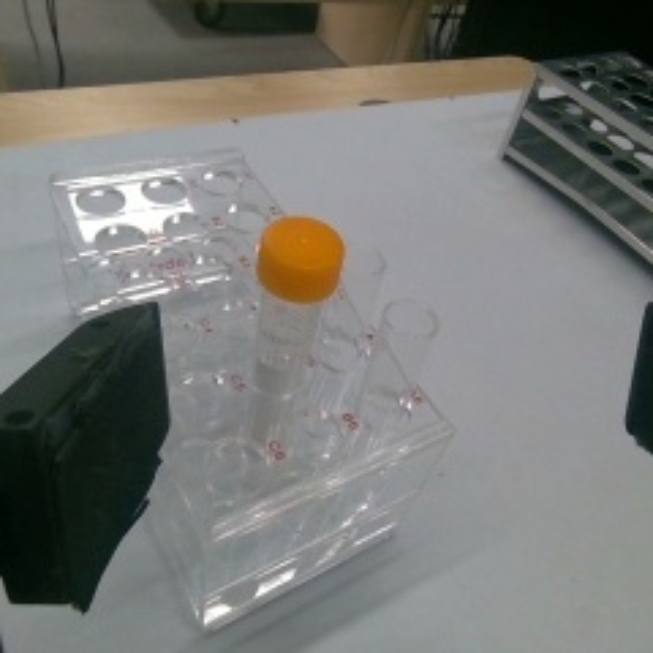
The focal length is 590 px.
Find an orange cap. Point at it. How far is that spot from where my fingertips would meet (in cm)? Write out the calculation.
Where the fingertips would meet: at (387, 365), depth ≈ 11.4 cm
Orange cap: at (303, 248), depth ≈ 14.1 cm
Forward = object depth - fingertip depth = 14.1 - 11.4 = 2.7 cm
Right of the fingertips ≈ -1.8 cm
Down from the fingertips ≈ -2.6 cm
Straight-line distance = √(forward² + right² + down²) = √(2.7² + (-1.8)² + (-2.6)²) = 4.2 cm
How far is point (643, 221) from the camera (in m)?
0.38
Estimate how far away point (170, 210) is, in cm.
22.2
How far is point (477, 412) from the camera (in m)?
0.27
